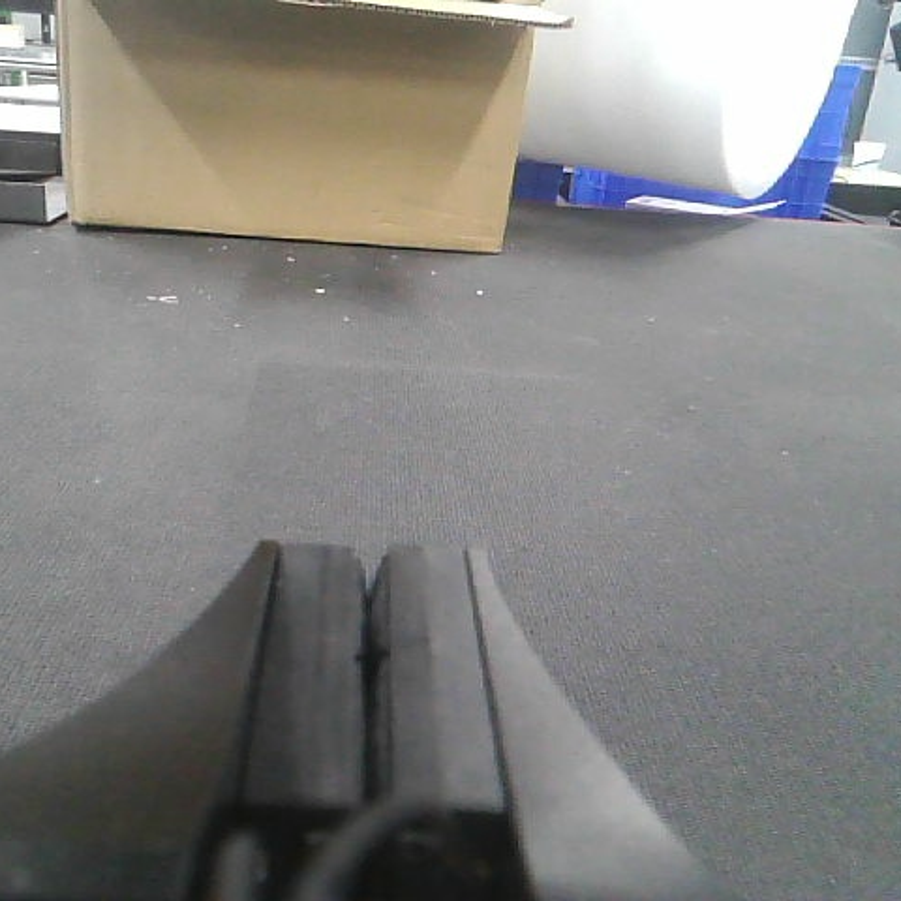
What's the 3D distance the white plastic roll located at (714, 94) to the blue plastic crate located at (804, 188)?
Roughly 24.8 inches
